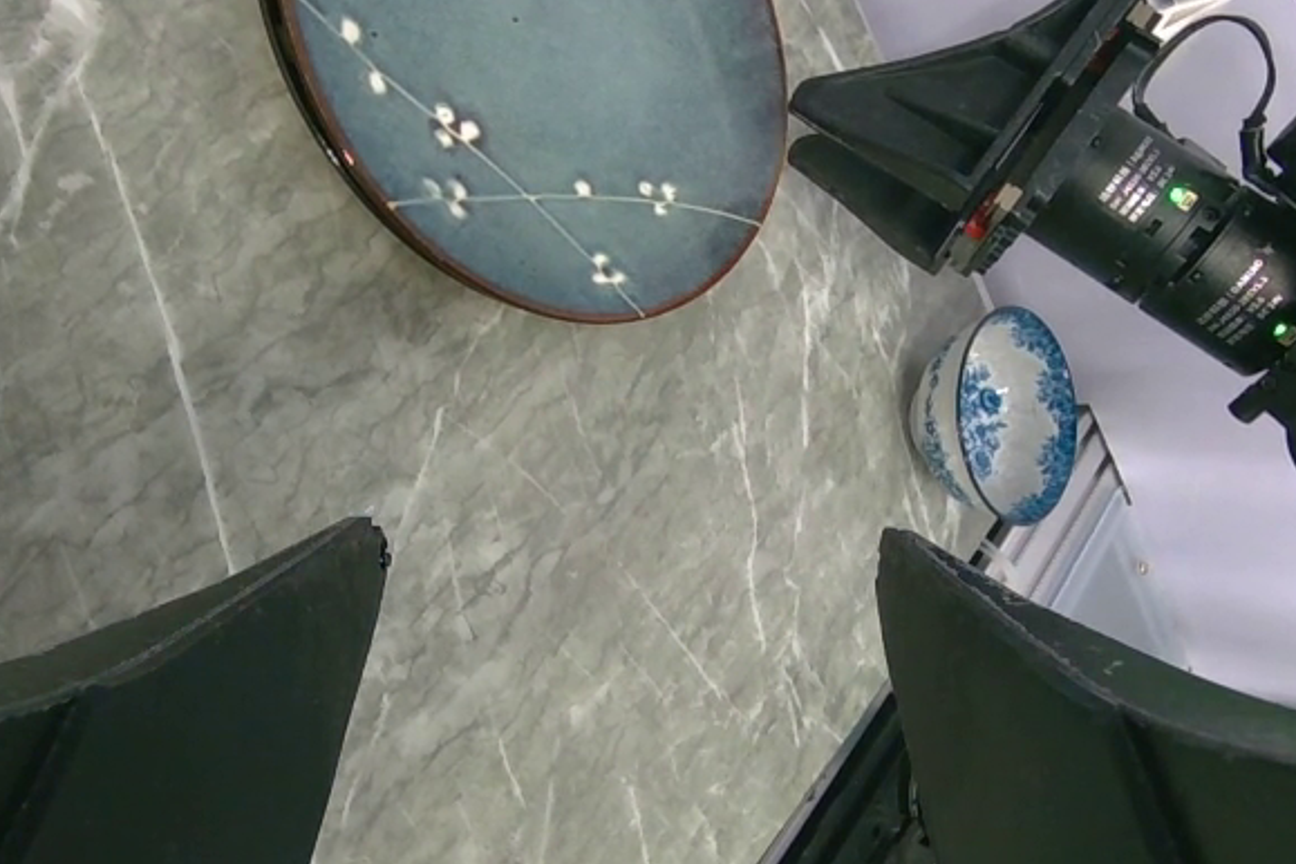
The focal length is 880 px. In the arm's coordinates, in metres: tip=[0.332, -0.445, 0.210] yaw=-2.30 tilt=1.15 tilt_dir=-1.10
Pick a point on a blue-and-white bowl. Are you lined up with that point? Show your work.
Blue-and-white bowl: pixel (992, 410)
Going straight down, the gripper lands at: (302, 547)
Offset right in the image ≈ 0.385 m
Offset up in the image ≈ 0.087 m
Image right, in the arm's axes = (cos(yaw), sin(yaw)) = (cos(-2.30), sin(-2.30)) = (-0.666, -0.746)
Image up, in the arm's axes = (-sin(yaw), cos(yaw)) = (0.746, -0.666)
Move = offset right × image right + offset up × image up = 0.385 × (-0.666, -0.746) + 0.087 × (0.746, -0.666) = (-0.192, -0.345) m
New position = tip + move = (0.332, -0.445) + (-0.192, -0.345) = (0.140, -0.790) m
Length of the move = √((-0.192)² + (-0.345)²) = 0.395 m
Lined up (within 0.02 m)? 0.395 ≥ 0.02, so no
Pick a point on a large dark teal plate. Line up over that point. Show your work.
Large dark teal plate: pixel (540, 77)
Going straight down, the gripper lands at: (302, 547)
Offset right in the image ≈ 0.064 m
Offset up in the image ≈ 0.178 m
Image right, in the arm's axes = (cos(yaw), sin(yaw)) = (cos(-2.30), sin(-2.30)) = (-0.666, -0.746)
Image up, in the arm's axes = (-sin(yaw), cos(yaw)) = (0.746, -0.666)
Move = offset right × image right + offset up × image up = 0.064 × (-0.666, -0.746) + 0.178 × (0.746, -0.666) = (0.090, -0.166) m
New position = tip + move = (0.332, -0.445) + (0.090, -0.166) = (0.422, -0.611) m
Length of the move = √(0.090² + (-0.166)²) = 0.189 m
Already lined up (within 0.02 m)? 0.189 ≥ 0.02, so no
